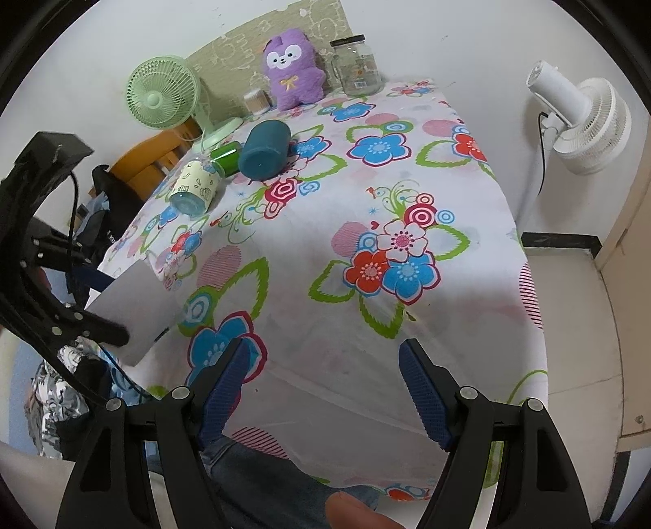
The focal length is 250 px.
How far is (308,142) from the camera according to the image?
352mm

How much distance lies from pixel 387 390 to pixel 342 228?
141 millimetres

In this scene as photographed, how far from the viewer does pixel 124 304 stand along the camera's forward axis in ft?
0.49

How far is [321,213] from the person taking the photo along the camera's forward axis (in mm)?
240

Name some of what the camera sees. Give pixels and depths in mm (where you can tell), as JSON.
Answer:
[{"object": "green cup", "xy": [226, 156], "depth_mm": 338}, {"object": "white fan", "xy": [582, 118]}, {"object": "purple plush", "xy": [291, 68], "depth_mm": 423}, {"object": "patterned cup", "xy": [195, 187], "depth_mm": 292}, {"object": "teal cup", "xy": [265, 150], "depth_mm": 279}]

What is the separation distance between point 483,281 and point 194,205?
0.35 metres

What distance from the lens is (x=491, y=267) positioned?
0.15 meters

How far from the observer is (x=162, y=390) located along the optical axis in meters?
0.18

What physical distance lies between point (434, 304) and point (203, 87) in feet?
2.72

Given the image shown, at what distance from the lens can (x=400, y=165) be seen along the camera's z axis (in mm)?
247

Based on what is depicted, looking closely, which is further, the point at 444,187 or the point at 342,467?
the point at 444,187

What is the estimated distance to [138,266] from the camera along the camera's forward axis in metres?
0.17

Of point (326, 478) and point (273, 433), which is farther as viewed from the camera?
point (273, 433)

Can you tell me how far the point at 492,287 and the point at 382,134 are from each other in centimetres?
25.8

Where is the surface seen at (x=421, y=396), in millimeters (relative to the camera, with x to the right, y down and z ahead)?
(38, 46, 84)

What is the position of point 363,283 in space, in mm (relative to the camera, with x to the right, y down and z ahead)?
(29, 4, 182)

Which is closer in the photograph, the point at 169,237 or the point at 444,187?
the point at 444,187

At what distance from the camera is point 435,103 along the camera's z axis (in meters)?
0.33
